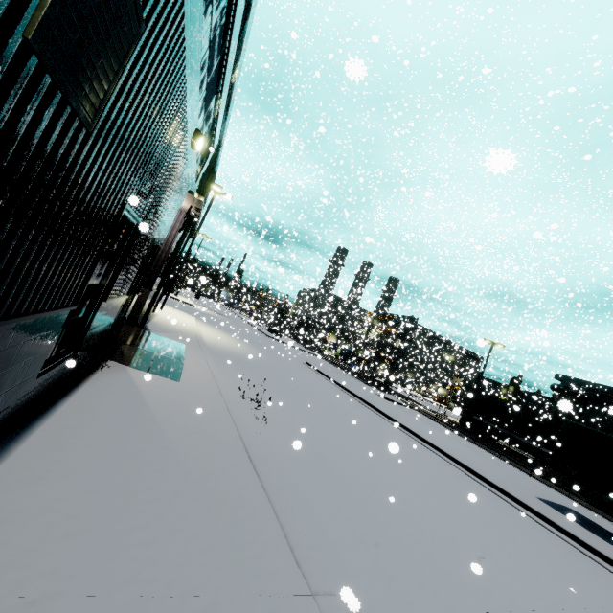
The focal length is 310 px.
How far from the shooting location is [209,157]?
10703 mm

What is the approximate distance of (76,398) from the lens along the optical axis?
5301 millimetres

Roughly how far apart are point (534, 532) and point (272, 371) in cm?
1299

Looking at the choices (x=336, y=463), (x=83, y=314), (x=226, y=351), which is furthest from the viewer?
(x=226, y=351)

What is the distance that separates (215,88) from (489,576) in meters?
11.9

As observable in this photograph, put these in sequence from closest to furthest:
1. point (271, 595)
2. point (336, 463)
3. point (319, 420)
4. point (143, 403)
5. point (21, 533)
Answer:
point (21, 533) < point (271, 595) < point (143, 403) < point (336, 463) < point (319, 420)

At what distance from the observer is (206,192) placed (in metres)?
13.8

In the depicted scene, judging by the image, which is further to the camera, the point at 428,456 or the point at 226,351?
the point at 226,351

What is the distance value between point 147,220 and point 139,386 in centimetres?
369

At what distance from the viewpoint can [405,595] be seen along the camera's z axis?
438 cm

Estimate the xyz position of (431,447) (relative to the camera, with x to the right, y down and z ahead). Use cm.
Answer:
(625, 706, 1532)

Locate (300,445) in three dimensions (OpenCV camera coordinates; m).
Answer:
(-0.06, 1.33, 2.92)

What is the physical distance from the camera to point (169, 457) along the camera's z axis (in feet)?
15.6

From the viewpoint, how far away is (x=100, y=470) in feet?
12.6

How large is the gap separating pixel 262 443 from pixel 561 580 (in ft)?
24.5

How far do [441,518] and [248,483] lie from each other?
5478 millimetres

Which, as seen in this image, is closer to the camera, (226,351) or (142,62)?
(142,62)

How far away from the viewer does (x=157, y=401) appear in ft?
21.5

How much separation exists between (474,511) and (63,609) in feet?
33.7

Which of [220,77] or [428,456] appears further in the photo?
[428,456]

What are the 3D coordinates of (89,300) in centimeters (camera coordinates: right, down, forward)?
(-366, -11, 517)

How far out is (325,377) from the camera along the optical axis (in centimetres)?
2536

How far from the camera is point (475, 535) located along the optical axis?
739 centimetres
